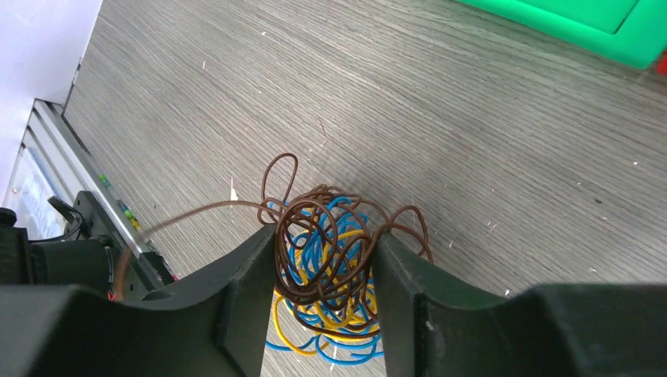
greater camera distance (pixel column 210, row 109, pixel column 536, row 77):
pixel column 210, row 109
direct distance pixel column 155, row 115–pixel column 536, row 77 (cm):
31.8
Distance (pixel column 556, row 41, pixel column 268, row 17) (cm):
19.3
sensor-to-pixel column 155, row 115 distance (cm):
33.0
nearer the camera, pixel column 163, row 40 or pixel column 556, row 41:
pixel column 556, row 41
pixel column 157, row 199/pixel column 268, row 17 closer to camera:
pixel column 268, row 17
